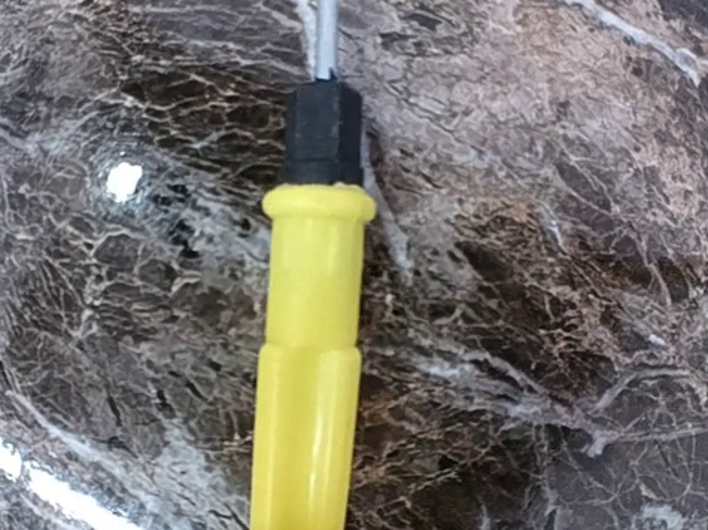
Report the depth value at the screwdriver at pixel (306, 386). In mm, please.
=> 77
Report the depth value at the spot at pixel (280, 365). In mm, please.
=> 78
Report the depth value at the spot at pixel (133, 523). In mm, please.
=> 92
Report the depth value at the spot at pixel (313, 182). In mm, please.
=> 81
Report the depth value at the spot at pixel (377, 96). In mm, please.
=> 97
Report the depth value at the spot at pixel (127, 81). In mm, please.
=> 95
